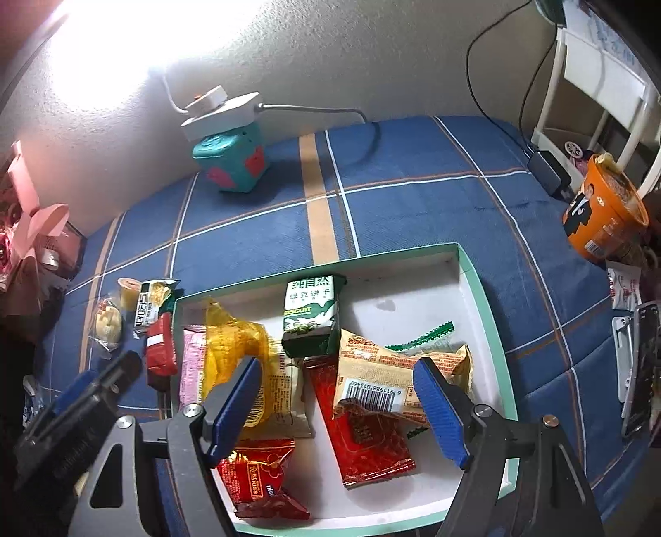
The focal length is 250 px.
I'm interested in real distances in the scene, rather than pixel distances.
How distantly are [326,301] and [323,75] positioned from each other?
33.4cm

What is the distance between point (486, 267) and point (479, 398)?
13.2 centimetres

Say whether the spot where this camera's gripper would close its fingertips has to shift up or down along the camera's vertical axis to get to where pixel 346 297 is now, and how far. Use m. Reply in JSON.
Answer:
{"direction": "up", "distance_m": 0.030}

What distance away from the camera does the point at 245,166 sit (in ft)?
0.949

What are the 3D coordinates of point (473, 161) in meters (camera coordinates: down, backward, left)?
(-0.188, -0.296, -0.202)

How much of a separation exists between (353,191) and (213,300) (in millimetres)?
202

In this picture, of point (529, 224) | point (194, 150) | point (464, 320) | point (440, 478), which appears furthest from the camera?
point (194, 150)

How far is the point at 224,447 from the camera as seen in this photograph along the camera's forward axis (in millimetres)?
68

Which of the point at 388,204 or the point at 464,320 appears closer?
the point at 464,320

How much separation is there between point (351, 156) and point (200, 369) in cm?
32.0

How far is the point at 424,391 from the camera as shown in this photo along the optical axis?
10.2 centimetres

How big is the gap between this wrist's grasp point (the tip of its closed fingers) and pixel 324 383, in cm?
7.8

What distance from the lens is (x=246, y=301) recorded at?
0.242m

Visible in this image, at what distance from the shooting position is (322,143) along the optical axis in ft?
1.142

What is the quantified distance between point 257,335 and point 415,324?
13.4 cm

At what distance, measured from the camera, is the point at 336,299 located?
206 mm

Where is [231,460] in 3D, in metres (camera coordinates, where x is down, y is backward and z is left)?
(0.131, -0.153, 0.080)

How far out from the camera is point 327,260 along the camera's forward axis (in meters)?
0.256

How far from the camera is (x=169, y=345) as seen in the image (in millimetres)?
194

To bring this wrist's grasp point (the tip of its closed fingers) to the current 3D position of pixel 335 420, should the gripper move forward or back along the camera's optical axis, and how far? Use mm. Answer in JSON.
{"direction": "forward", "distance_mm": 54}

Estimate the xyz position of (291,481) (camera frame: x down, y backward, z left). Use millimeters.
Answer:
(166, -174, 38)

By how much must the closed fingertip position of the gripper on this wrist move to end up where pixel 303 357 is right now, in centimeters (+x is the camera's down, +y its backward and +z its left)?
(1.5, -6.2, 2.5)

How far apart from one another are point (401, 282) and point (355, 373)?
0.357ft

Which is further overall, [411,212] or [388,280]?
[411,212]

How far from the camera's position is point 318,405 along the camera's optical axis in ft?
0.634

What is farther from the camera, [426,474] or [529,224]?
[529,224]

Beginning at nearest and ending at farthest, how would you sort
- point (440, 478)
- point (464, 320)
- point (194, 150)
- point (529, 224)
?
point (440, 478), point (464, 320), point (529, 224), point (194, 150)
